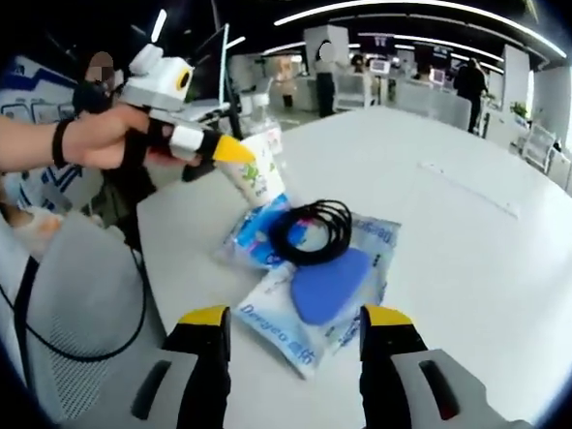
What's the camera depth reading for the surface at <340, 129>? [m]
=> 0.640 metres
Between the surface at <281, 238> and the surface at <404, 154>, what's closest to the camera?
=> the surface at <281, 238>
Where along the depth axis is the surface at <321, 136>, counting from the camera? [m]
=> 0.600 metres
